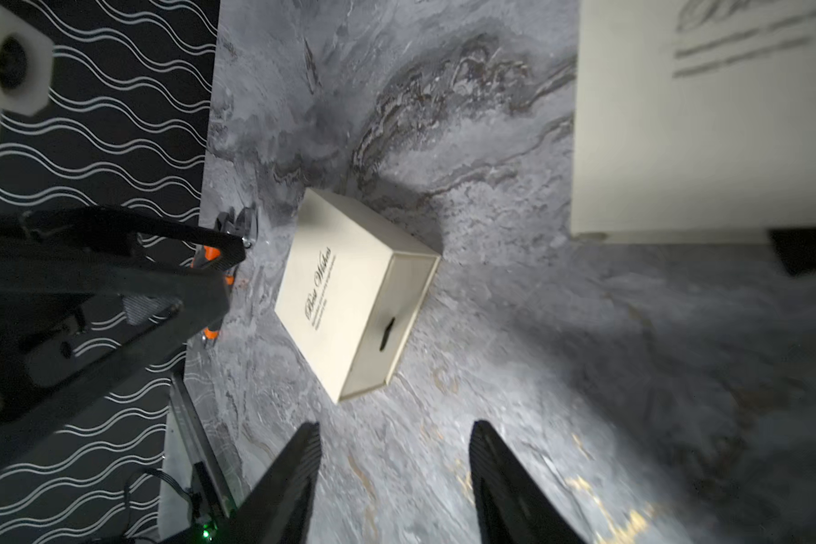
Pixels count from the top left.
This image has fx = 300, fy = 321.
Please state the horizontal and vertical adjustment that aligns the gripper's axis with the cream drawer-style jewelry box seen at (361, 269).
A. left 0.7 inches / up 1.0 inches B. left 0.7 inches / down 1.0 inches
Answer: A
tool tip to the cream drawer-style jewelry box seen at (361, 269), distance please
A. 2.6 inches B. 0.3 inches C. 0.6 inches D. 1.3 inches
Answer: A
